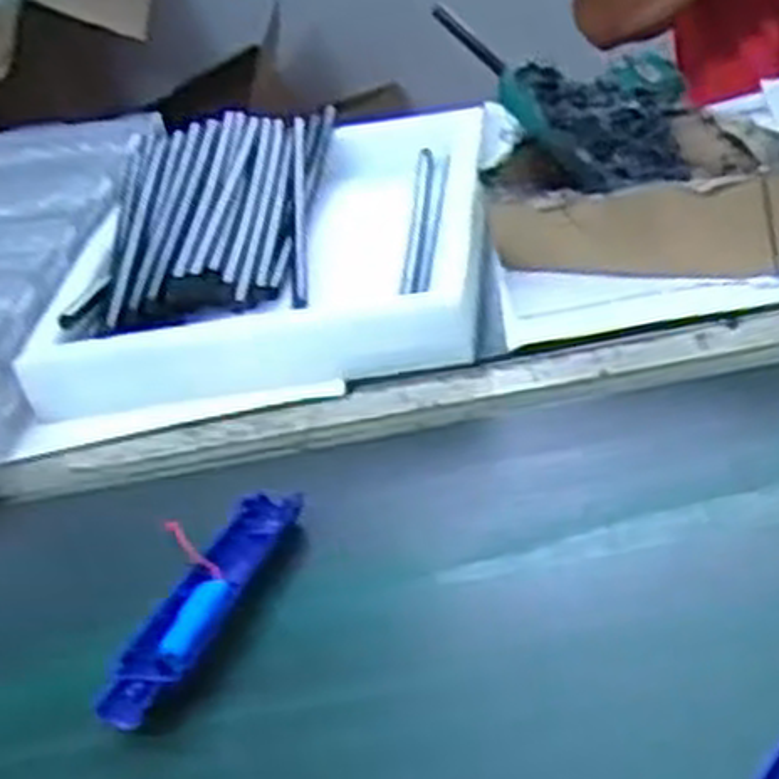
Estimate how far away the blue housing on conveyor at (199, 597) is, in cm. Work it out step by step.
Edges: (266, 493), (106, 724)
True span ≈ 14.1 cm
Span in the image = sqrt((266 - 106)^2 + (724 - 493)^2) = 281 px
Focal length ≈ 1300 px
Distance = focal length * true span / span in the image = 1300 * 14.1 / 281 = 65.2 cm
